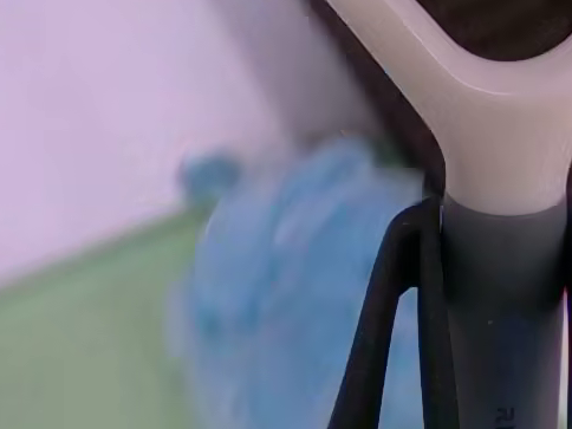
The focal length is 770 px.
Comparing the spot at pixel [359, 247] and the spot at pixel [161, 83], the smaller distance from the camera belongs to the spot at pixel [359, 247].
Looking at the spot at pixel [30, 261] and the spot at pixel [513, 154], the camera sits closer to the spot at pixel [513, 154].
From the camera, the spot at pixel [96, 69] is more distant than the spot at pixel [91, 371] by 2.4 inches.
